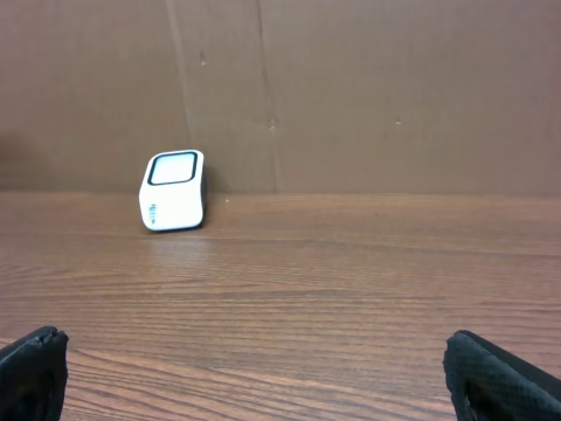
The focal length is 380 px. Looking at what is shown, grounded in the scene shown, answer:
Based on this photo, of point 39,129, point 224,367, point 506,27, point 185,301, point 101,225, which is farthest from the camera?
point 39,129

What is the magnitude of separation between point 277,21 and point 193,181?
258 mm

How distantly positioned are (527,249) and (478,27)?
28.3 cm

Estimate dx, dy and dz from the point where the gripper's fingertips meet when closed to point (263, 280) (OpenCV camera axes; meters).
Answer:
(-0.015, 0.044, 0.336)

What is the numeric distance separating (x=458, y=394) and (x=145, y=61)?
64.5cm

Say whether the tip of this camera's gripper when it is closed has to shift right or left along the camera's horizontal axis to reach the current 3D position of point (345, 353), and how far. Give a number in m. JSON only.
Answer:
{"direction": "right", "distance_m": 0.060}

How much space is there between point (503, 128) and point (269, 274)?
383mm

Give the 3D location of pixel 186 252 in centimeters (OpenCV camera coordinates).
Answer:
(-12.6, 5.5, 50.0)

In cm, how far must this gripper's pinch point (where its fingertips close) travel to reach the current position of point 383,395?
23.5

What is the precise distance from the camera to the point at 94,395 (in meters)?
0.305

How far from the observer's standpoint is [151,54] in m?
0.598

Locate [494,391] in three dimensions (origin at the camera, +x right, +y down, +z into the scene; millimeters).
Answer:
(43, 36, 77)

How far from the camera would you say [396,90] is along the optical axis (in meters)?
0.544

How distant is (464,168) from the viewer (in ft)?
1.871

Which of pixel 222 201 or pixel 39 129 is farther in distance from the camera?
pixel 39 129

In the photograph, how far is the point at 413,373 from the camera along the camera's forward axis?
12.00 inches

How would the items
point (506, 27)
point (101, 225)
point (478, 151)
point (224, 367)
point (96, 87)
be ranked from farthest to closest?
1. point (96, 87)
2. point (101, 225)
3. point (478, 151)
4. point (506, 27)
5. point (224, 367)

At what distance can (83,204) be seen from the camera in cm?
68.1

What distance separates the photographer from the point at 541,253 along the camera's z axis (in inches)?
17.14

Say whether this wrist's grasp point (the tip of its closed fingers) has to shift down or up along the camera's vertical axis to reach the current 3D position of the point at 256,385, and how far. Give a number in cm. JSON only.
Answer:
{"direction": "down", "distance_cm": 10.6}

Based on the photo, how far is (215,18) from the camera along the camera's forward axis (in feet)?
1.813

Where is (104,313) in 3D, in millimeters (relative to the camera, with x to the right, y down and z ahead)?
(-189, 111, 398)

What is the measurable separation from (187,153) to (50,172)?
0.363 m

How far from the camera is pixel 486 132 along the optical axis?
0.542 meters

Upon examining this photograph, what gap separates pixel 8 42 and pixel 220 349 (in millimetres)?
682

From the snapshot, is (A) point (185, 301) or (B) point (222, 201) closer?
(A) point (185, 301)

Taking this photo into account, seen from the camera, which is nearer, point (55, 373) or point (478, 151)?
point (55, 373)
